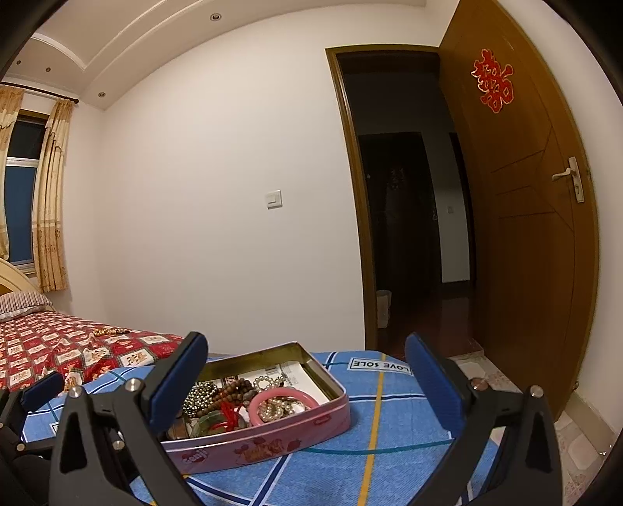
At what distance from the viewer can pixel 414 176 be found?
8.368ft

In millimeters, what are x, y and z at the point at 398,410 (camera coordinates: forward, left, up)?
(209, -101, -154)

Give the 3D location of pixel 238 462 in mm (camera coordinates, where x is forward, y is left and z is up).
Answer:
(160, 61, -182)

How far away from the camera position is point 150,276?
1549 mm

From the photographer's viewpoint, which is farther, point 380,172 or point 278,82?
point 380,172

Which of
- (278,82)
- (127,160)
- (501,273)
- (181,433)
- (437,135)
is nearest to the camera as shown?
(181,433)

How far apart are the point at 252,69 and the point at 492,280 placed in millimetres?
2077

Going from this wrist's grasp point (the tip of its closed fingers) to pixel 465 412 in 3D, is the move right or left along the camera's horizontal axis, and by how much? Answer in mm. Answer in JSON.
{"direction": "right", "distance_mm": 52}

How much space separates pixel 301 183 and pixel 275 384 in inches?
45.72

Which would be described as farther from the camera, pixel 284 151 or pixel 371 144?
pixel 371 144

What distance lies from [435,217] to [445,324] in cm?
138.8

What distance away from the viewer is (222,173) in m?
1.342

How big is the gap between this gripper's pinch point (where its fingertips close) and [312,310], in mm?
1244

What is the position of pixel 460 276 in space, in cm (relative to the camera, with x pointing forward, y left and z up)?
(262.2, -202.4, -13.0)

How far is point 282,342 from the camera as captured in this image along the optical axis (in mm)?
1416

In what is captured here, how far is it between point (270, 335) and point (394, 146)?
257.8 centimetres

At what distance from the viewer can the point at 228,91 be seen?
4.129ft

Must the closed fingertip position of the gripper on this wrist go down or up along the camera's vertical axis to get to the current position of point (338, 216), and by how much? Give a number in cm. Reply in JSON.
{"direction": "up", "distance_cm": 30.6}

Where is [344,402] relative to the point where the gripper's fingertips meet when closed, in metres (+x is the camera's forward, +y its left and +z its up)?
(0.068, -0.037, -0.091)

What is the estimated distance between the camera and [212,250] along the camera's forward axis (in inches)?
55.77

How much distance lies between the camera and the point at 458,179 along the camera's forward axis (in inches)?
95.33

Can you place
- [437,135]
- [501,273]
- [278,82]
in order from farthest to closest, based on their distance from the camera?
[437,135] → [278,82] → [501,273]

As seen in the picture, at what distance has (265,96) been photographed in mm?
1224

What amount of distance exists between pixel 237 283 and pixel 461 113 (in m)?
1.812

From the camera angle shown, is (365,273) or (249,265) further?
(249,265)

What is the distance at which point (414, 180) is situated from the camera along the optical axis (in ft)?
8.388

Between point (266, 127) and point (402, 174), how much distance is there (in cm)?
196.1
